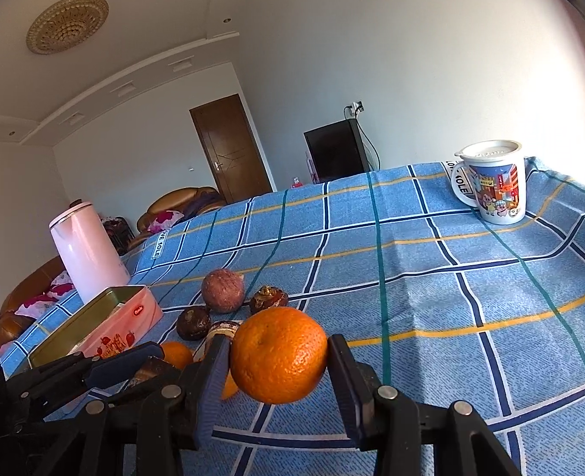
### From the camera, how far is the blue checked tablecloth at (468, 320), in inches? Digits only.
6.3

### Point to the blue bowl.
not in frame

### Would you say the mandarin orange at (279, 355) or point (266, 196) is farther from the camera?
point (266, 196)

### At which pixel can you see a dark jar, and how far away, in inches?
can't see any dark jar

### How far are point (120, 101) and point (225, 119) from each other, in inches? Digits only.
74.9

### Between point (73, 404) and point (170, 226), which is further from where the shot was taken?
point (170, 226)

